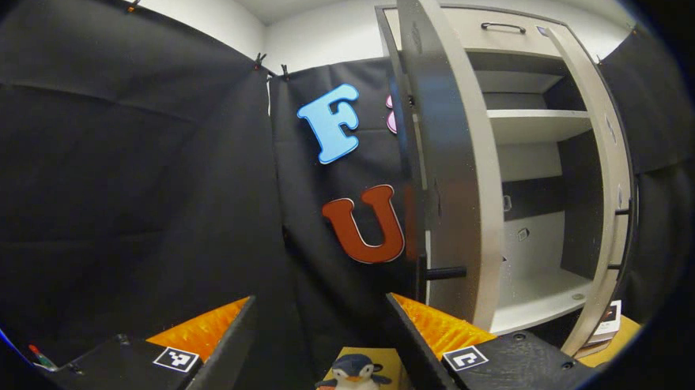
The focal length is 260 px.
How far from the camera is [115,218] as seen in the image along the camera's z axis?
0.377 meters

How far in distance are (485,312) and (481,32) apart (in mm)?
511

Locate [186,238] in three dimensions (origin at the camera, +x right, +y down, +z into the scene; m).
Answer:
(-0.424, 0.138, 0.568)

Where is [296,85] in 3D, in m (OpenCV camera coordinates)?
(-0.216, -0.554, 1.012)

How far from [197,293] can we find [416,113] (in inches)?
28.22

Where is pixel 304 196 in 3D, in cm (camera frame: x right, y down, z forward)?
(-16.9, 0.9, 97.3)

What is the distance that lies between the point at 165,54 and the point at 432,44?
713 mm

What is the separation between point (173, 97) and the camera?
20.77 inches

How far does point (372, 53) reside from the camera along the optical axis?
1310 millimetres

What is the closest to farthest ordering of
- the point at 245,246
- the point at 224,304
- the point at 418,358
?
the point at 418,358 → the point at 224,304 → the point at 245,246

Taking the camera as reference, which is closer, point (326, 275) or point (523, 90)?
point (523, 90)

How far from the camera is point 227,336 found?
0.299 ft

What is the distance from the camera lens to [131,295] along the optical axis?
38.3 cm

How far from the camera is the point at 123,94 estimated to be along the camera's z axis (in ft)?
1.222

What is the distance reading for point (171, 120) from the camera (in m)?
0.531

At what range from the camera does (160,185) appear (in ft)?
1.654

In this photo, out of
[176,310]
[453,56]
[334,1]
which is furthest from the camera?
[334,1]

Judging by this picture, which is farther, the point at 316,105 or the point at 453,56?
the point at 316,105

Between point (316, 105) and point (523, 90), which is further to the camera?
point (316, 105)

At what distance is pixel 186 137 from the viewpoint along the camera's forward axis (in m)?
0.587

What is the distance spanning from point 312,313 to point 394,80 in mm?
1008

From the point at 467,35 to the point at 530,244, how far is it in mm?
599

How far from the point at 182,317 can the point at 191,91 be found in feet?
2.428
